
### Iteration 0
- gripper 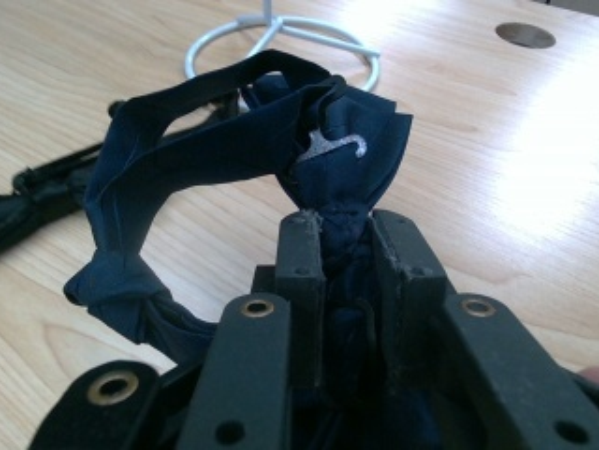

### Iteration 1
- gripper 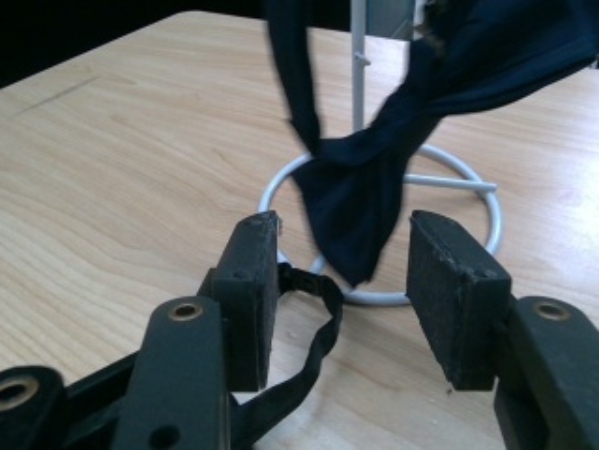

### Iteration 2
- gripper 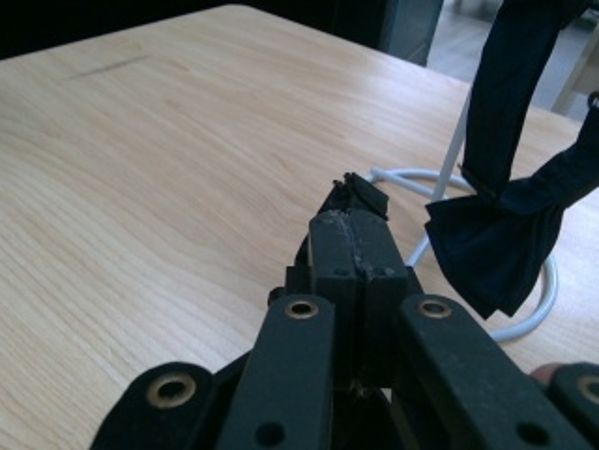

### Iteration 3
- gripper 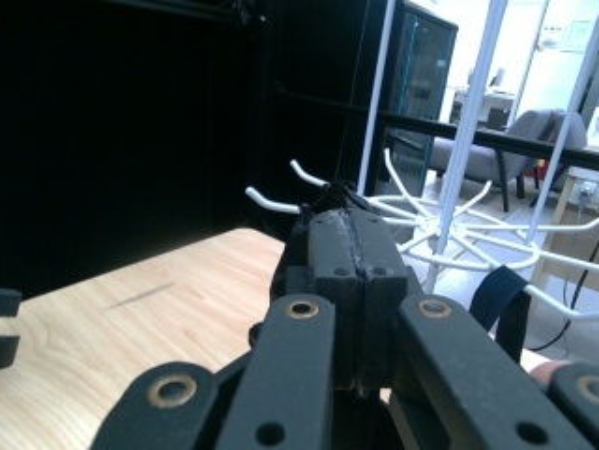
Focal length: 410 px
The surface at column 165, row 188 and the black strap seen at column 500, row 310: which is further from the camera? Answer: The surface at column 165, row 188
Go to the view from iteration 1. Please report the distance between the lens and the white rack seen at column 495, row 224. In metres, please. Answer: Approximately 0.214 m
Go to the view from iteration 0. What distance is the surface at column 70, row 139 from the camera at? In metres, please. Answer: Approximately 0.231 m
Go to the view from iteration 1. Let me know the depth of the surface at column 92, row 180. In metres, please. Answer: Approximately 0.284 m
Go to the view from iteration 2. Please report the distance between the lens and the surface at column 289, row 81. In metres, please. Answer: Approximately 0.389 m
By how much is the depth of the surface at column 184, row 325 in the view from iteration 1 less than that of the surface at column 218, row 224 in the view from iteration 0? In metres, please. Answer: 0.128 m
